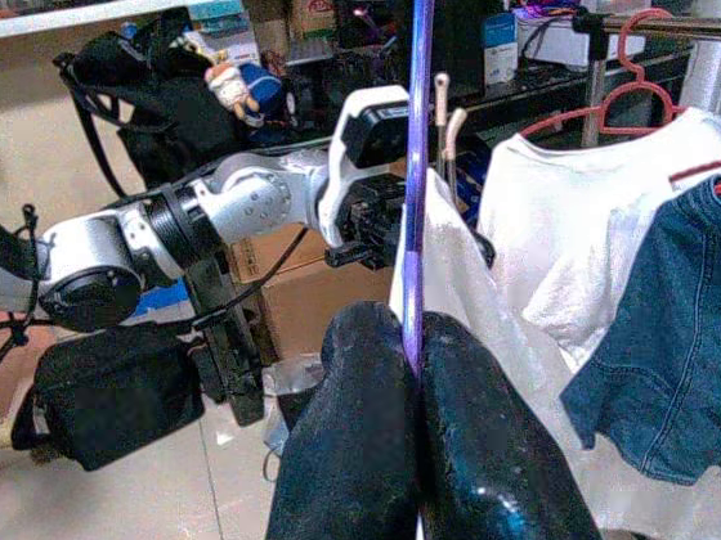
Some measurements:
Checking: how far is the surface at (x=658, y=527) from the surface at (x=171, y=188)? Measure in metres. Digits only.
0.759
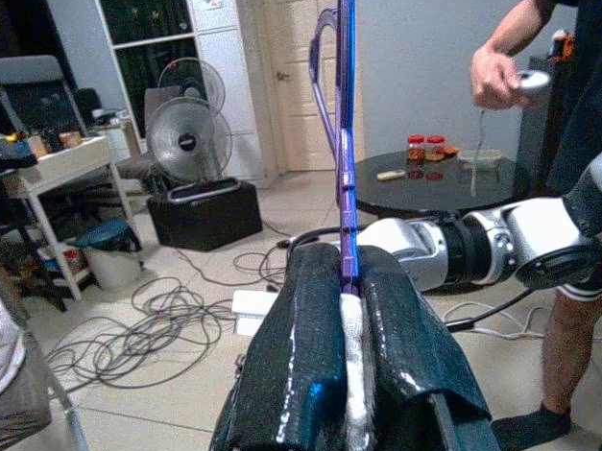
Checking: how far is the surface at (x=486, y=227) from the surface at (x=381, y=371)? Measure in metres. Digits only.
0.327
